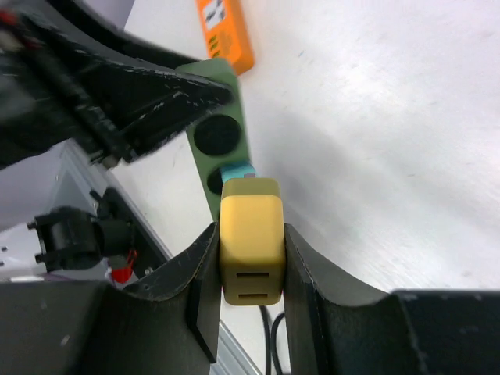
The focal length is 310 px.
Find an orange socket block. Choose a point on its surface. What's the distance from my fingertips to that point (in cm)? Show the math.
Where the fingertips would meet: pixel (253, 229), depth ~ 14.9 cm
Orange socket block: pixel (221, 16), depth ~ 38.8 cm
Ahead = object depth - fingertip depth = 38.8 - 14.9 = 23.9 cm
Right of the fingertips ~ -4.3 cm
Down from the fingertips ~ -24.3 cm
Total distance = sqrt(ahead**2 + right**2 + down**2) = sqrt(23.9**2 + (-4.3)**2 + (-24.3)**2) = 34.4 cm
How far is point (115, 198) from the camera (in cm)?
55.9
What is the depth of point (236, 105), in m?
0.219
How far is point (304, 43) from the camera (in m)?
0.360
